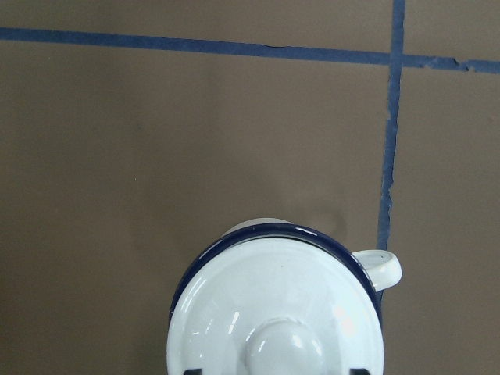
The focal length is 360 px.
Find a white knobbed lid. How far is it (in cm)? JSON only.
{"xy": [281, 312], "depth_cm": 15.9}
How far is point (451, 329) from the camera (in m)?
0.290
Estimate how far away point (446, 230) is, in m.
0.289
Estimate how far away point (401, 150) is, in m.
0.286
